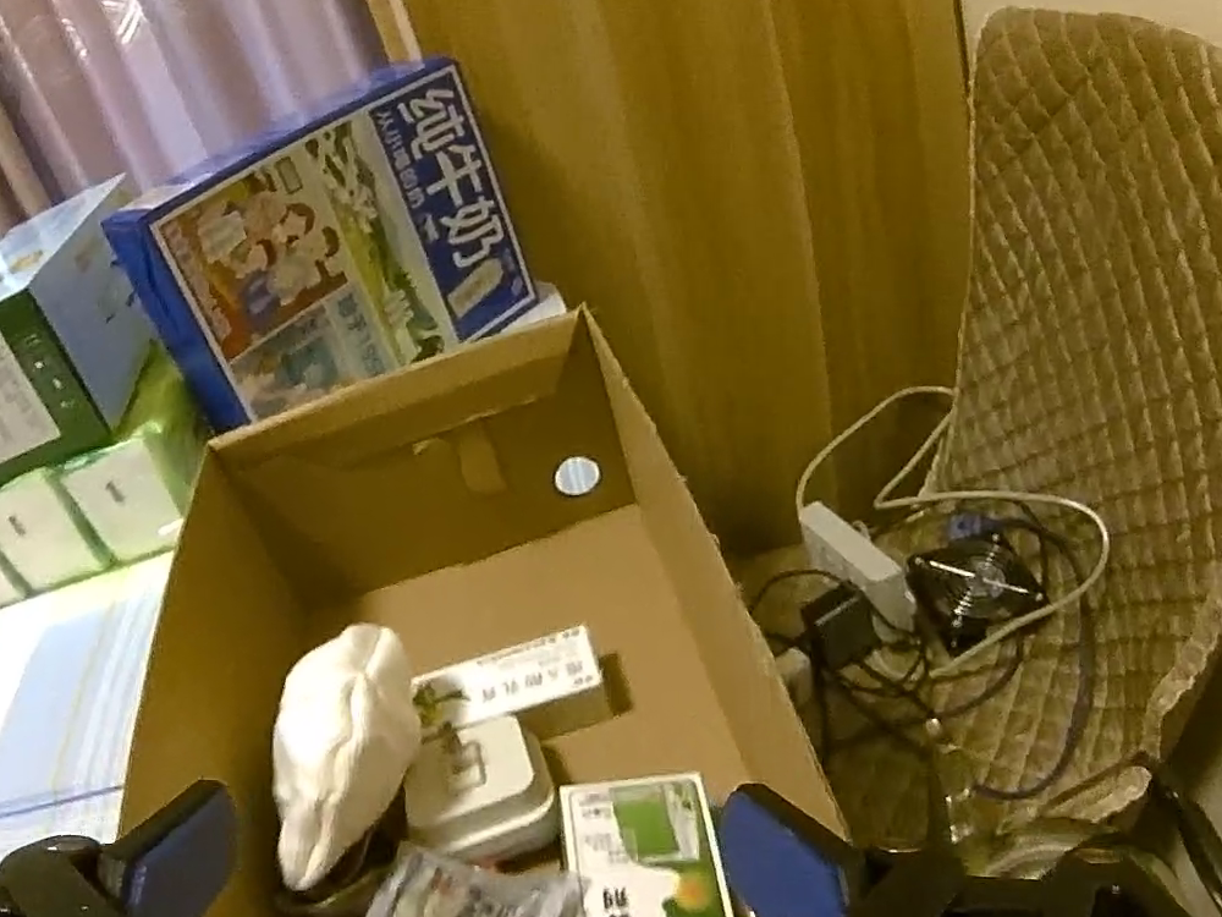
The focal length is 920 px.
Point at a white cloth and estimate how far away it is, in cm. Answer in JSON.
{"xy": [346, 740], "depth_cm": 33.0}
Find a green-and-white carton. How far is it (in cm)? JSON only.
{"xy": [647, 869], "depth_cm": 31.3}
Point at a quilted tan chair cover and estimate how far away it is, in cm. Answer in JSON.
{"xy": [1152, 367], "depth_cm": 50.8}
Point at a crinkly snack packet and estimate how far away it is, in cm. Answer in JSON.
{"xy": [469, 911], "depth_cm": 31.4}
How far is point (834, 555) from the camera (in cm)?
78.4
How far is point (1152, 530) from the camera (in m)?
0.55
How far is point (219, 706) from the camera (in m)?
0.38
